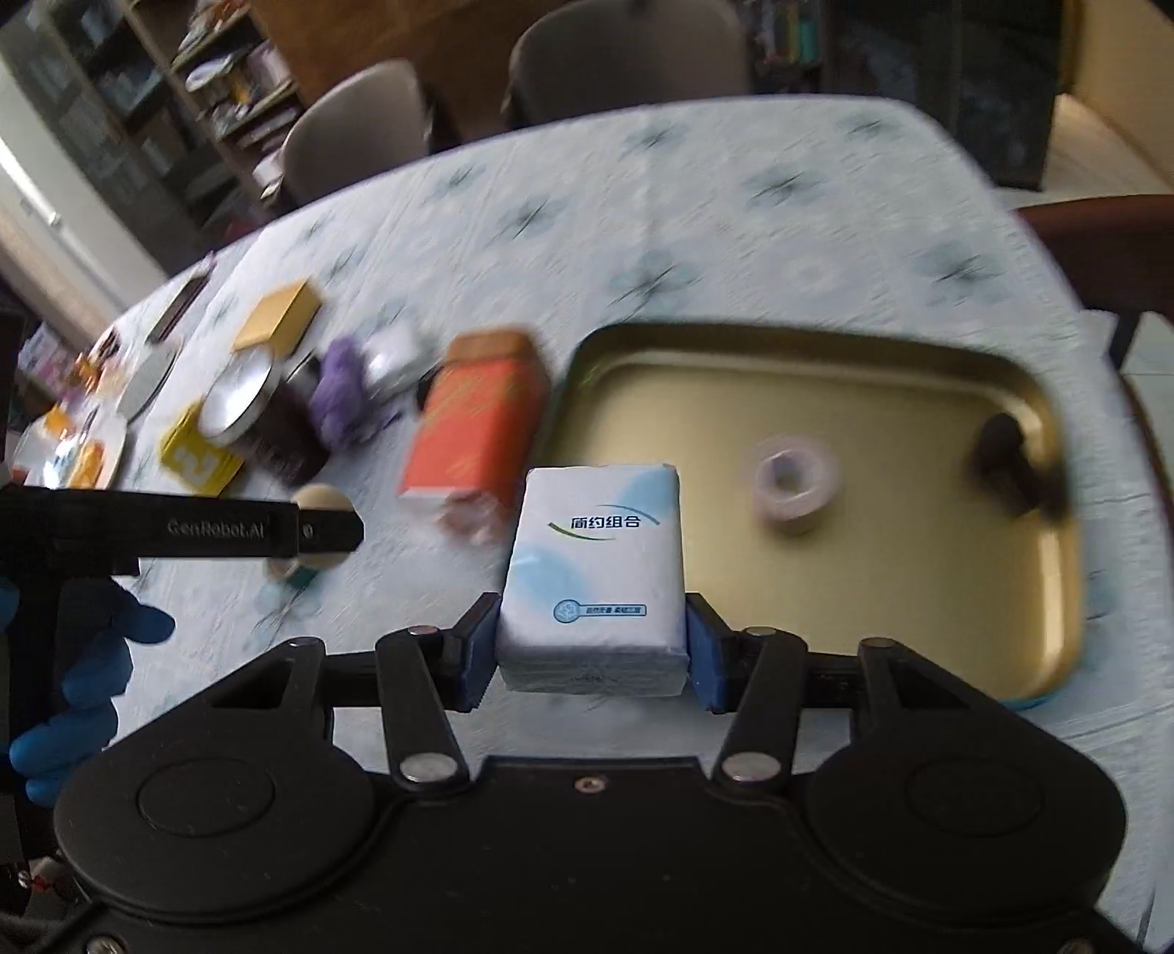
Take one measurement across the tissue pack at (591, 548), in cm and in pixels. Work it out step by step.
Real span ≈ 6.2 cm
Edges: (590, 466), (594, 695)
Span in pixels = sqrt((594 - 590)^2 + (695 - 466)^2) = 229 px
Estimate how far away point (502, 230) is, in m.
0.511
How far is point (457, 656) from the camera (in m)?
0.100
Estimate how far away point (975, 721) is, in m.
0.057
